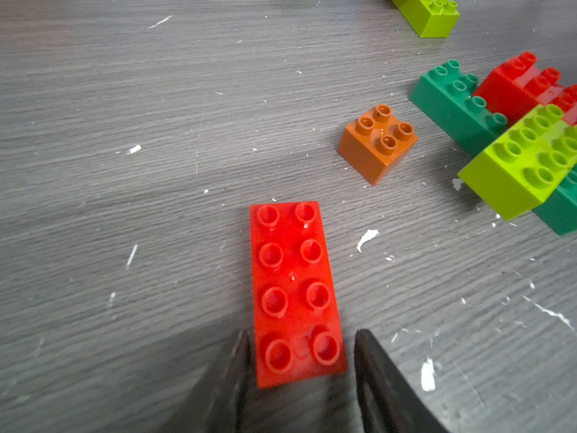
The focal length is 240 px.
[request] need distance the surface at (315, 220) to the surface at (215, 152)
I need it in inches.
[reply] Estimated: 2.8 inches.
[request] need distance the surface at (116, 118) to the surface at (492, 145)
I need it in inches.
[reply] Estimated: 7.8 inches.
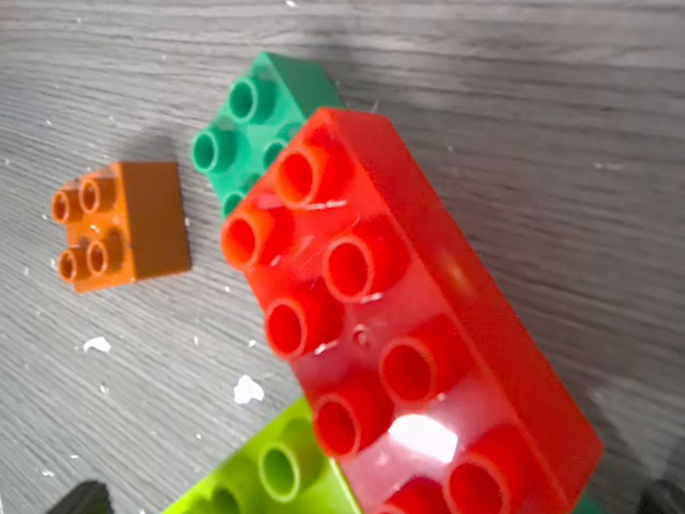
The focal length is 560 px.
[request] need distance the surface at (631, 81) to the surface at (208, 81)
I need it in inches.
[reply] Estimated: 4.5 inches.
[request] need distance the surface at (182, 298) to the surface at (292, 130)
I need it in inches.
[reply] Estimated: 3.3 inches.
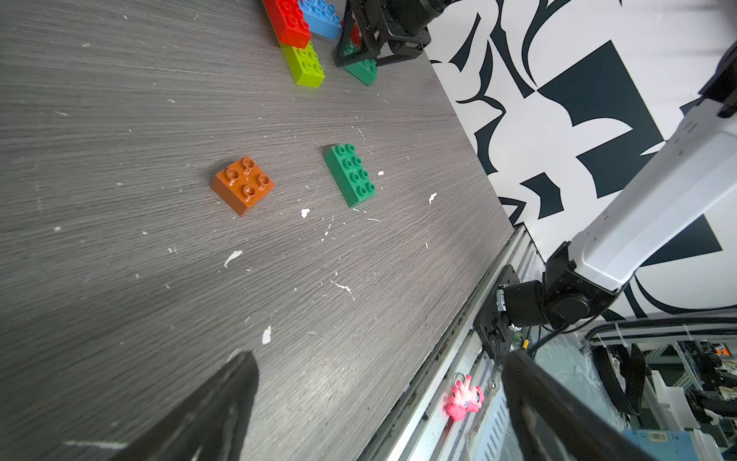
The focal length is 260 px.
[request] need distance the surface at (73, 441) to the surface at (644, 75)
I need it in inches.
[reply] Estimated: 32.9 inches.
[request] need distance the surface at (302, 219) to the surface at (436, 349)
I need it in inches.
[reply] Estimated: 8.4 inches.
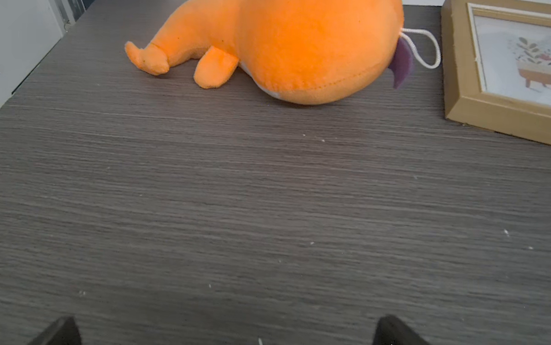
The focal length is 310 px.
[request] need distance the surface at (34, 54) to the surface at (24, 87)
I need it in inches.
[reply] Estimated: 3.2 inches.
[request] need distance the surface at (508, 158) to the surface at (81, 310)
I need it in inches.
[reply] Estimated: 11.5 inches.
